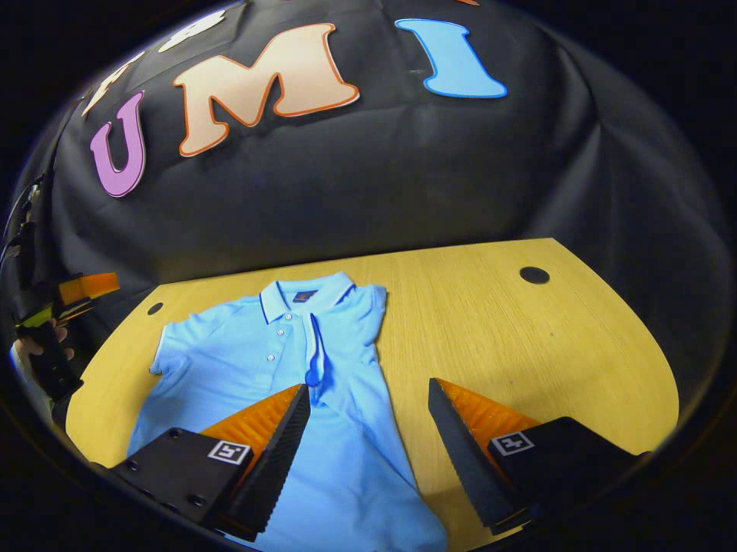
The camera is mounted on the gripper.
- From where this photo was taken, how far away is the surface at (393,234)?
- 0.467 metres
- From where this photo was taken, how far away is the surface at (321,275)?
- 0.460 metres
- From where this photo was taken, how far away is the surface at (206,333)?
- 0.343 metres
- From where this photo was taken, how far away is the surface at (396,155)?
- 0.375 metres
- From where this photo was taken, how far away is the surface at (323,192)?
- 0.413 metres
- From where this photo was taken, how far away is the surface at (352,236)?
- 0.469 metres
